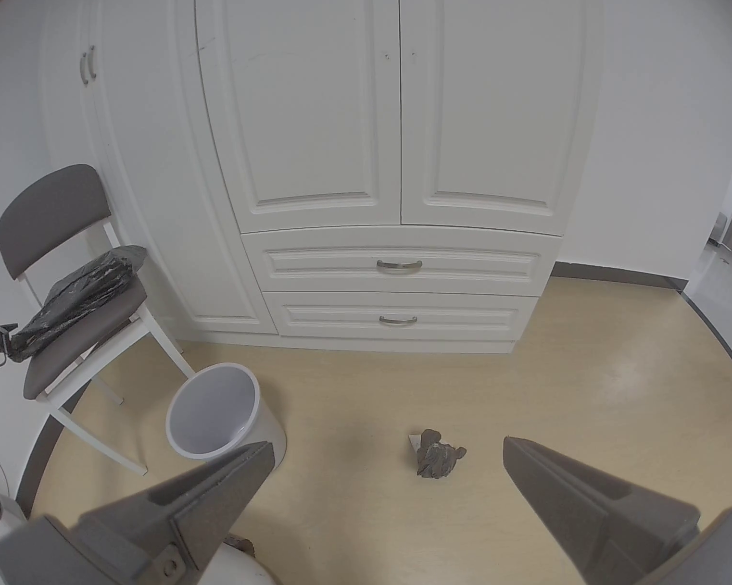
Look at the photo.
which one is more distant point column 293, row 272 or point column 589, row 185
point column 589, row 185
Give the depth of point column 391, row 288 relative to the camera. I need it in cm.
65.3
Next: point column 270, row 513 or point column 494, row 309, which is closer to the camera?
point column 270, row 513
